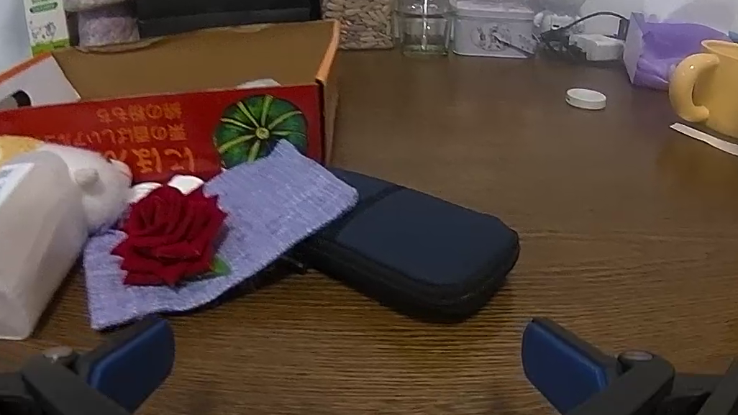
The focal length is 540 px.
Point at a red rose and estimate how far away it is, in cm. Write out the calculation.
Location: (173, 225)
Edge pixels: (165, 285), (173, 186)
Size in the image = √((173 − 165)² + (285 − 186)²) = 99 px
True size ≈ 4.8 cm
Distance = focal length × true size ÷ size in the image = 540 × 4.8 ÷ 99 = 26.2 cm
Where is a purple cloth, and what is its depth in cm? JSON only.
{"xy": [234, 229], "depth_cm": 26.6}
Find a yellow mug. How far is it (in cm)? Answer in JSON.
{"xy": [734, 100], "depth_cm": 39.6}
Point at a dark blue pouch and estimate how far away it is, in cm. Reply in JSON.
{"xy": [413, 246], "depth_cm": 23.6}
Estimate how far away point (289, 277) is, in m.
0.26
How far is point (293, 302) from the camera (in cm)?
24.7
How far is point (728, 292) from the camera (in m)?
0.23
